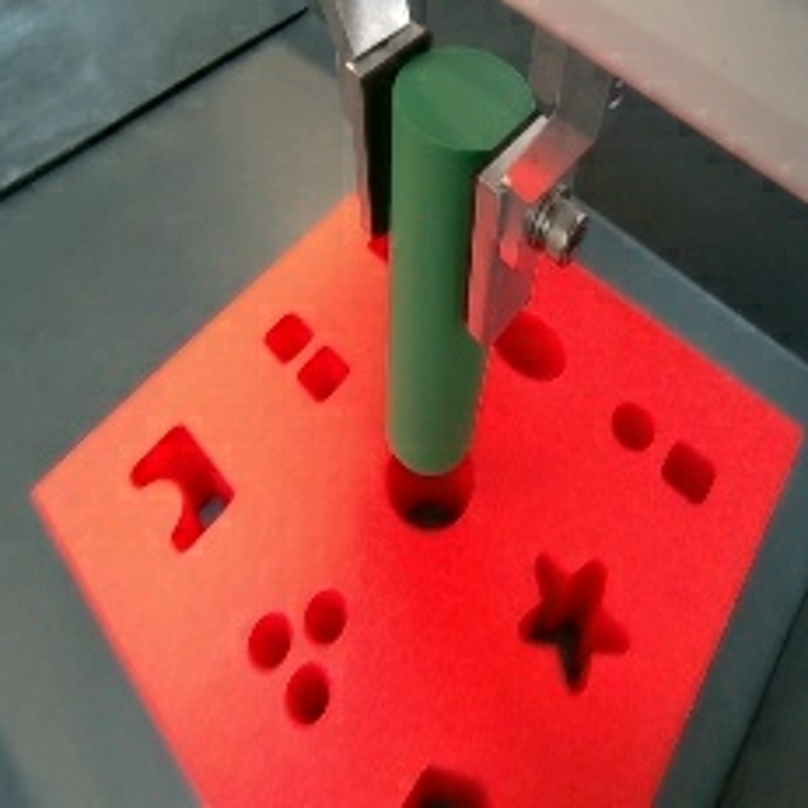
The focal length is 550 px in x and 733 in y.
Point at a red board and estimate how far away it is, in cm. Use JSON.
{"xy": [271, 701], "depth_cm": 18.3}
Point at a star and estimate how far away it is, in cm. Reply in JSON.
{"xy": [571, 617], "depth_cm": 23.1}
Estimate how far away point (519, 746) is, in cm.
17.5
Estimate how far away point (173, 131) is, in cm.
42.4
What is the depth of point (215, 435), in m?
0.23
